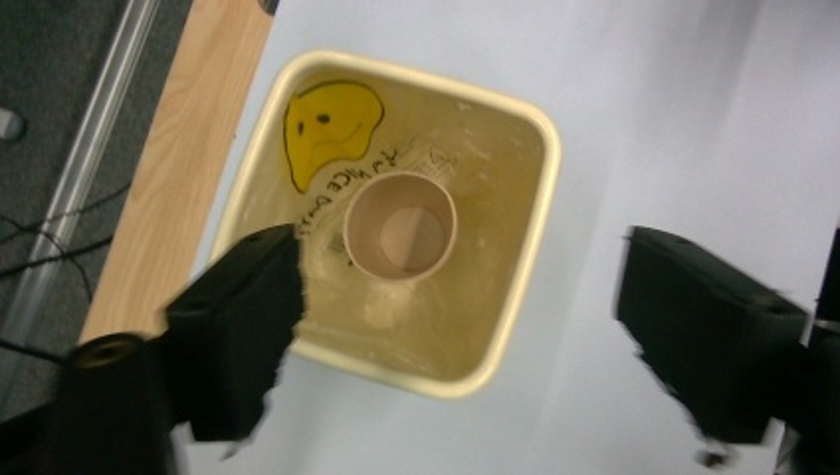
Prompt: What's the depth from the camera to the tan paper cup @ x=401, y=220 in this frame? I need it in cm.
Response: 35.9

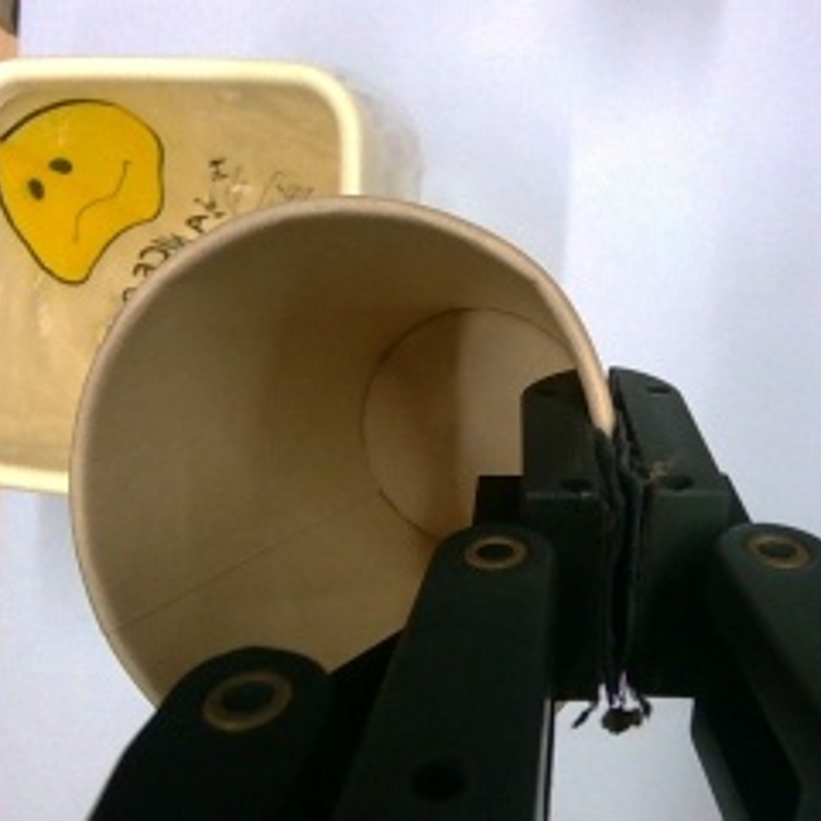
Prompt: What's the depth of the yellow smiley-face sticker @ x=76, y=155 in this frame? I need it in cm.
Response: 30.5

